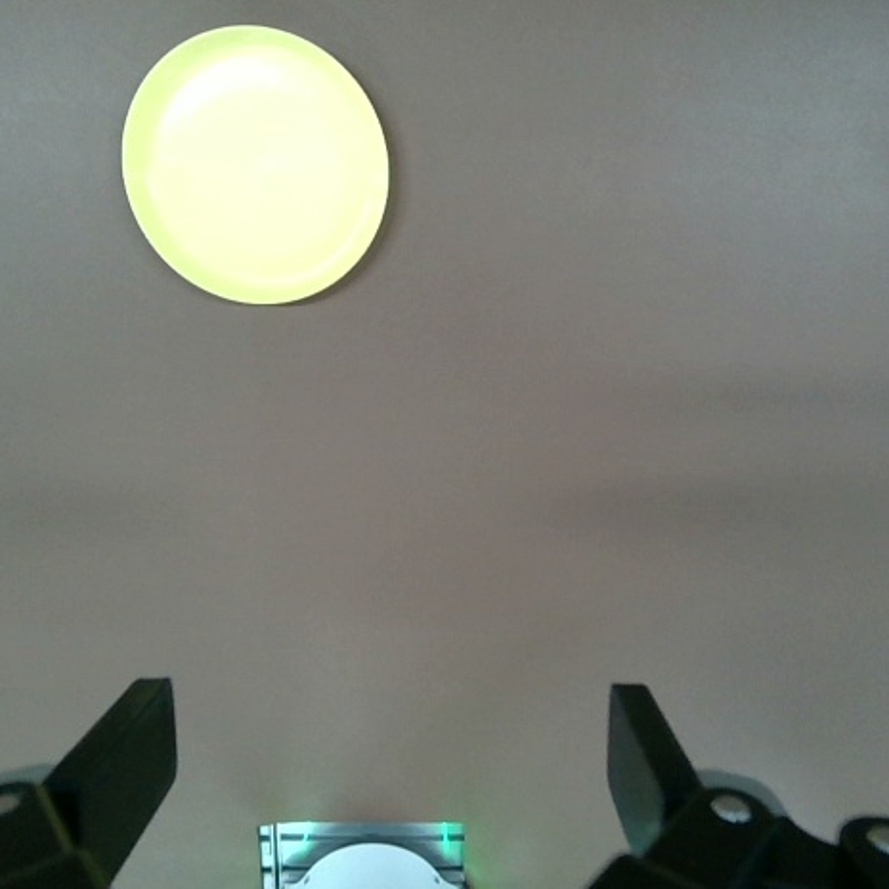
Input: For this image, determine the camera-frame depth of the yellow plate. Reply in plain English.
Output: Estimated at 522 mm.
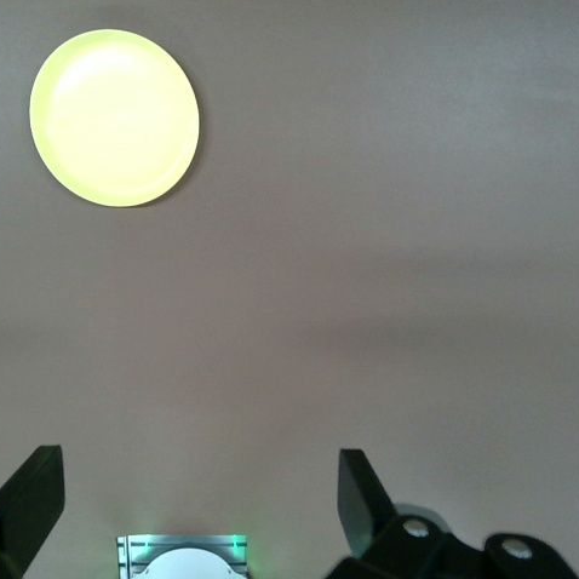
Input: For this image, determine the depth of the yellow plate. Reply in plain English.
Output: Estimated at 520 mm.
